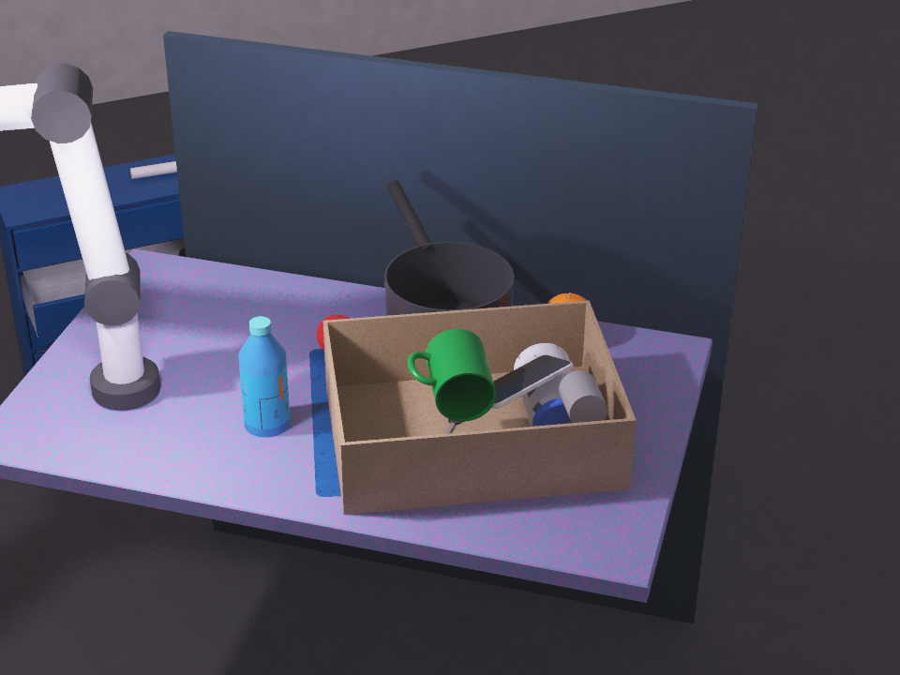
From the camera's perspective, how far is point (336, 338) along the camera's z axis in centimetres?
241.6

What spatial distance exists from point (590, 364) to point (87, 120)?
0.818 metres

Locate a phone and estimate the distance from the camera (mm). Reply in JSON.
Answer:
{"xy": [528, 378], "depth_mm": 2310}

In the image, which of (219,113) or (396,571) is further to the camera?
(396,571)

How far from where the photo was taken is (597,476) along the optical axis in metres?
2.251

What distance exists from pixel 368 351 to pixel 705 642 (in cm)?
112.1

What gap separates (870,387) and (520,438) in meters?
1.909

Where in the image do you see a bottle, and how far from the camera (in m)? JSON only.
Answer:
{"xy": [263, 382], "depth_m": 2.310}

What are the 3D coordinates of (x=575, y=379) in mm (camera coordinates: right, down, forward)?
(173, 58, 2258)

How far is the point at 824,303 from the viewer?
4177mm

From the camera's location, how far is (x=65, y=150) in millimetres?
2190

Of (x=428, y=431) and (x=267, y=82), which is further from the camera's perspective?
(x=267, y=82)

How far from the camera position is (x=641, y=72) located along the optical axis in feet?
17.416

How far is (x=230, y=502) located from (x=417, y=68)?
2.809 ft

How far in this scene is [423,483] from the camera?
2.213 meters

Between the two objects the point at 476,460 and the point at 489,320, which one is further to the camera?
the point at 489,320

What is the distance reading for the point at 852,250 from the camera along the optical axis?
439.2 centimetres

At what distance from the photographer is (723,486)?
11.712ft

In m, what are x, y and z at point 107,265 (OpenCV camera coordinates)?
(-0.483, -0.101, 2.298)
